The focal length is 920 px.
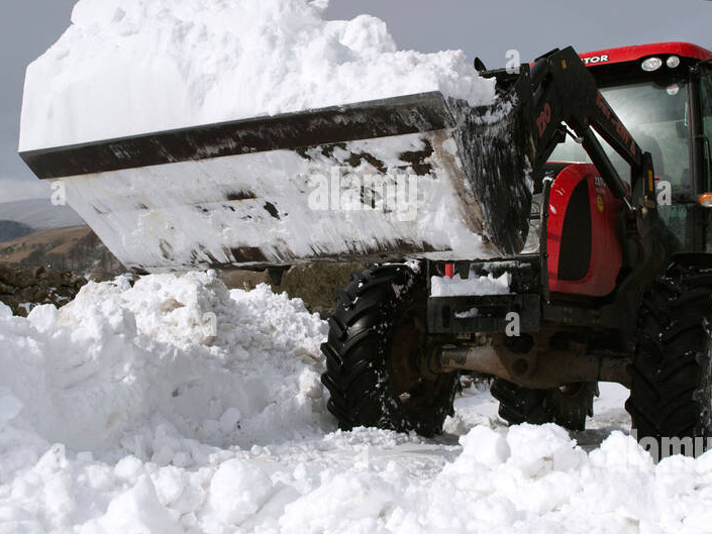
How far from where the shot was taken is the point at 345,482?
9.94 ft

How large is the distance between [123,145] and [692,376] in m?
2.92

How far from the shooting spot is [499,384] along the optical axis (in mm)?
6389

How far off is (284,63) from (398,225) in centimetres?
91

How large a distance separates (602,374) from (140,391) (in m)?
2.35

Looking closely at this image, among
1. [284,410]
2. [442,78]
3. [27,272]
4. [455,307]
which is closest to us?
[442,78]

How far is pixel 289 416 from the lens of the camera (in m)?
5.71

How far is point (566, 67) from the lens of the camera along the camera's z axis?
4.15 meters

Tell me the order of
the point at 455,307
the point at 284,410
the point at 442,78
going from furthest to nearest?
the point at 284,410 → the point at 455,307 → the point at 442,78

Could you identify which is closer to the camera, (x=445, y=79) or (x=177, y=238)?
(x=445, y=79)

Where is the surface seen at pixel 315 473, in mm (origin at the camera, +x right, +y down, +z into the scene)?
(-156, 799, 3584)

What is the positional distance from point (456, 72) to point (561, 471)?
173 cm

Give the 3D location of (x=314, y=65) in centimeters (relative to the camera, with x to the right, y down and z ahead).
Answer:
(-19, -91, 413)

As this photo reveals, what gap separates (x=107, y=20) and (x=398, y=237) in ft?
6.29

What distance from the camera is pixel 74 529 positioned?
2.89m

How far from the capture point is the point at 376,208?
13.9 feet

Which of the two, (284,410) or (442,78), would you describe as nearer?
(442,78)

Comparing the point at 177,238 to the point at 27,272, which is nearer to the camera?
the point at 177,238

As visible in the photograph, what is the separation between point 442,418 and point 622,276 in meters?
1.55

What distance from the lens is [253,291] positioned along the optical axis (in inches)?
319

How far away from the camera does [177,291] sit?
639 cm

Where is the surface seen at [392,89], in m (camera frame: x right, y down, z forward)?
(0.16, -0.76, 3.90)

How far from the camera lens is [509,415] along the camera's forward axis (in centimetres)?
634
